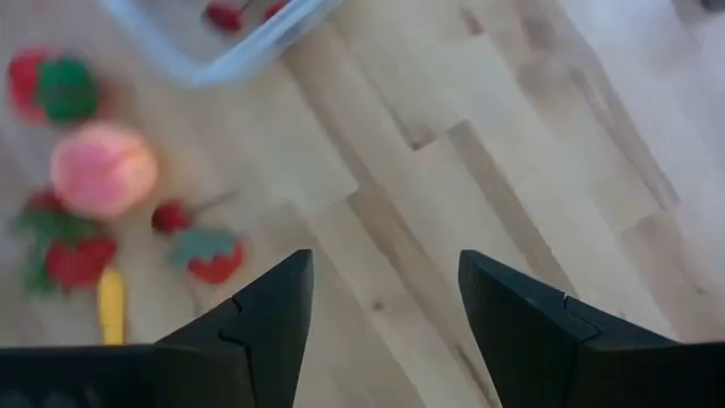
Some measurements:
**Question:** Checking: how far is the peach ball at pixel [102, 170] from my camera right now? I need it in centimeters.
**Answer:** 20.1 cm

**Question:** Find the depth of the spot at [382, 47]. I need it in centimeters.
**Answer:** 25.2 cm

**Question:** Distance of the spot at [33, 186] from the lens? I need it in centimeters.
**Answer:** 23.9 cm

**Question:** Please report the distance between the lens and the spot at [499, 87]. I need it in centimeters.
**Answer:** 25.7 cm

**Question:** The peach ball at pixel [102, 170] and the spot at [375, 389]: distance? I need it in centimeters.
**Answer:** 21.5 cm

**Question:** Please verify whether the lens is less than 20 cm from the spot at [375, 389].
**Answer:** No

